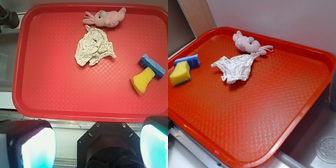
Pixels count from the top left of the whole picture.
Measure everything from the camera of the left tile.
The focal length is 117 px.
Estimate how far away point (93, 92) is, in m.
0.283
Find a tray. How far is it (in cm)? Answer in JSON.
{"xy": [56, 95], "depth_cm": 28.5}
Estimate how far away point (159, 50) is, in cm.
28.9
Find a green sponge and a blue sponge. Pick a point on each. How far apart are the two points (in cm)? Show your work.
Green sponge: pixel (143, 80), depth ≈ 25.7 cm
Blue sponge: pixel (152, 66), depth ≈ 25.9 cm
Gap across the image ≈ 4.1 cm
Depth gap = 25.9 - 25.7 = 0.2 cm
Straight-line distance = √(gap across the image² + depth gap²) = √(4.1² + 0.2²) = 4.1 cm
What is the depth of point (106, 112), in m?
0.277
